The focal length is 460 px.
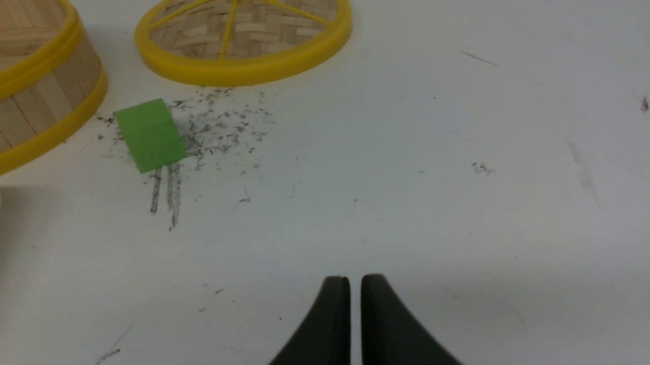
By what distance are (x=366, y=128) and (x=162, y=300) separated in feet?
0.62

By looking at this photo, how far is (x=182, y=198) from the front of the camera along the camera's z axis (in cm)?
31.0

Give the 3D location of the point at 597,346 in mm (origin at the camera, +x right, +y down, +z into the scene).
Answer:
(124, 74, 219)

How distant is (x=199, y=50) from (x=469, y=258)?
0.996 feet

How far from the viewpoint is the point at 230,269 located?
264mm

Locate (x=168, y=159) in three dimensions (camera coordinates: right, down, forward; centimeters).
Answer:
(-12.0, -2.2, 33.5)

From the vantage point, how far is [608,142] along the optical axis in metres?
0.33

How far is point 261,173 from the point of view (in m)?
0.32

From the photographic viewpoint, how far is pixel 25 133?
339 millimetres

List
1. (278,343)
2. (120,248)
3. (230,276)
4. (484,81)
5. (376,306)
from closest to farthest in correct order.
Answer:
1. (376,306)
2. (278,343)
3. (230,276)
4. (120,248)
5. (484,81)

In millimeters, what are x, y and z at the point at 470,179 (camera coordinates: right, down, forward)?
(91, -7, 306)

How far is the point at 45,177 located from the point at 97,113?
8.1 cm

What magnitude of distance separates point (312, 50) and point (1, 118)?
0.25 meters

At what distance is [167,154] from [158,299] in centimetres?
11.8

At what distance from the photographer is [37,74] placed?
0.33m

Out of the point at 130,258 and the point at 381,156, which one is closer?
the point at 130,258

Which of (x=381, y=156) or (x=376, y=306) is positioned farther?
(x=381, y=156)

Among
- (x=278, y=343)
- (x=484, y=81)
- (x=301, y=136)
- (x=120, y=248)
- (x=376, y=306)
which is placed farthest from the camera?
(x=484, y=81)

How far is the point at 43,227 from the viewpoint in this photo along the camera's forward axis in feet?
0.97

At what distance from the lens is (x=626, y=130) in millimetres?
334

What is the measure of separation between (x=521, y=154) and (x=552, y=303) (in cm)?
12.0

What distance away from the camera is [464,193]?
0.975 ft

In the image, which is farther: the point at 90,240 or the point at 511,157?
the point at 511,157
